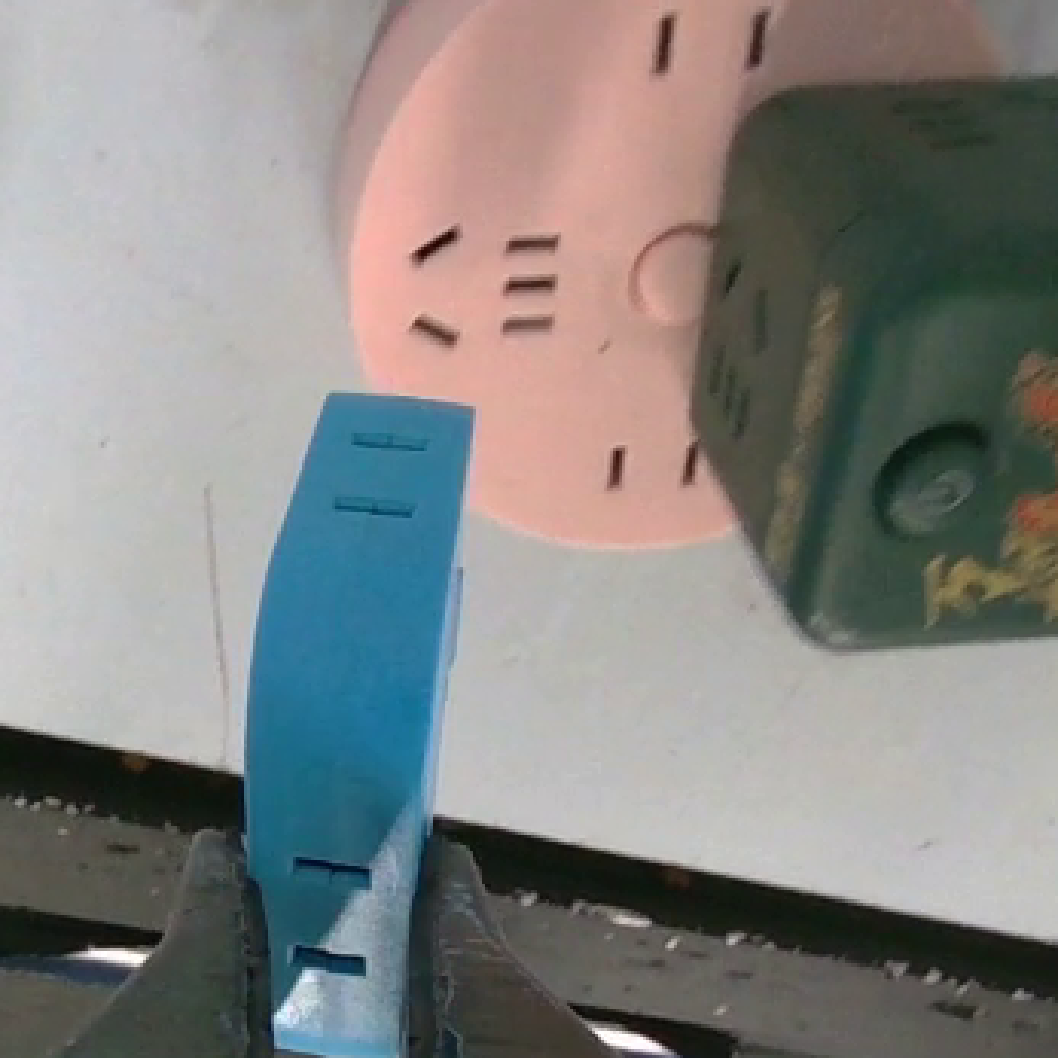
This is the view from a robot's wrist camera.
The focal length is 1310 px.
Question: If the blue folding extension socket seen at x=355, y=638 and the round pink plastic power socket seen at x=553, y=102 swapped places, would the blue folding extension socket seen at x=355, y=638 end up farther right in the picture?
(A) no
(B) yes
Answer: B

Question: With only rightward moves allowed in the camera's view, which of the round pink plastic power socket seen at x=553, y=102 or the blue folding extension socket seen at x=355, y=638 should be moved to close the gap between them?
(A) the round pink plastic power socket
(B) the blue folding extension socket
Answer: B

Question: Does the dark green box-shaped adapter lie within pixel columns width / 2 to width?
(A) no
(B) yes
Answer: B

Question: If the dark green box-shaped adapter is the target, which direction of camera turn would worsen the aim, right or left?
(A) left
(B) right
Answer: A

